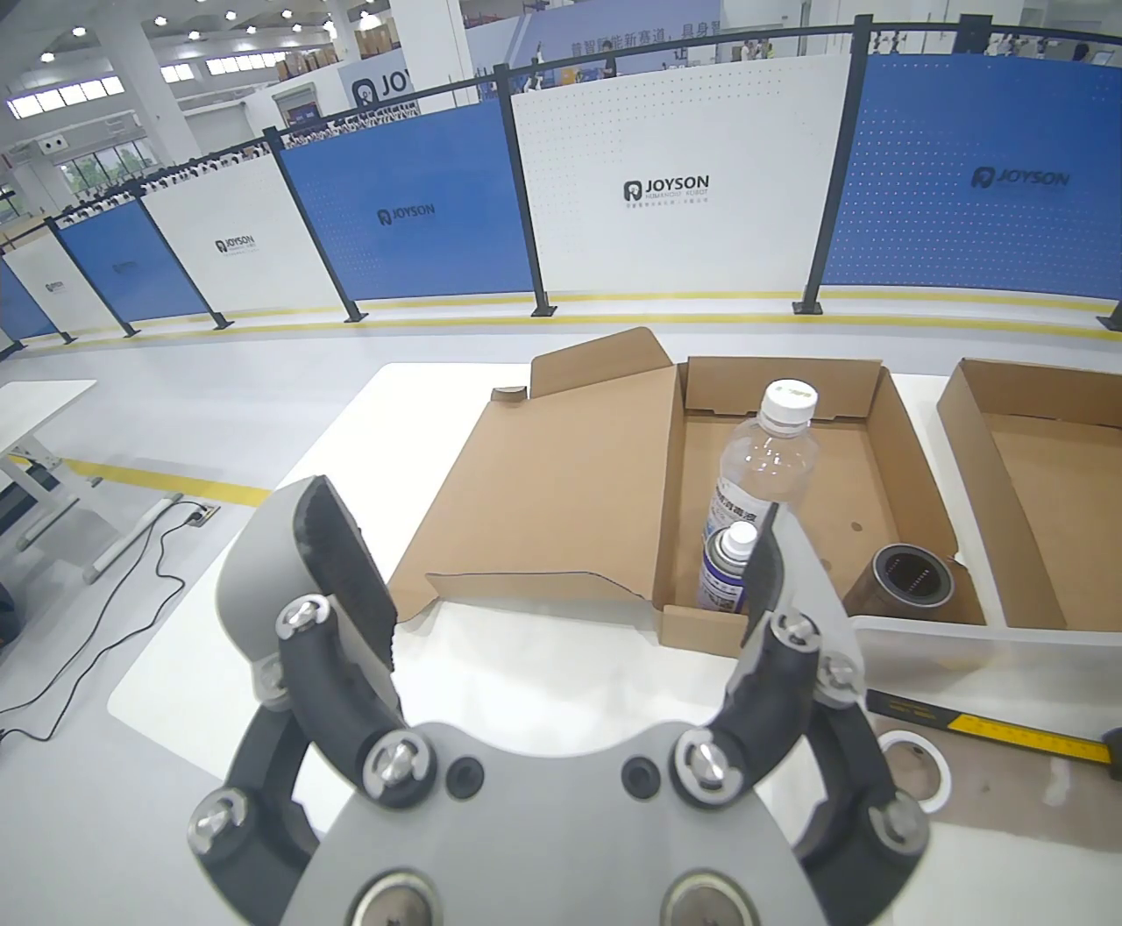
> Dragging the dark cylinder at (905, 580) to the right in the image: toward the centre or away from the centre? Return JSON.
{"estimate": "away from the centre"}
> If a banner gradually covered the image from the bottom up, which of the white cap at (789, 403) or the dark cylinder at (905, 580) would be hidden first? Return JSON.
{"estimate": "the dark cylinder"}
> From which side should air be blown at the white cap at (789, 403) to move it toward the photo's middle, right or left? Return JSON.
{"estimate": "right"}
> Someone meant to say 'the left one' of the dark cylinder at (905, 580) and the spray can at (726, 554), as the camera sees them, but said 'the right one' by mistake. Which did they intend, the spray can at (726, 554) or the dark cylinder at (905, 580)? Return JSON.
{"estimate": "the spray can"}
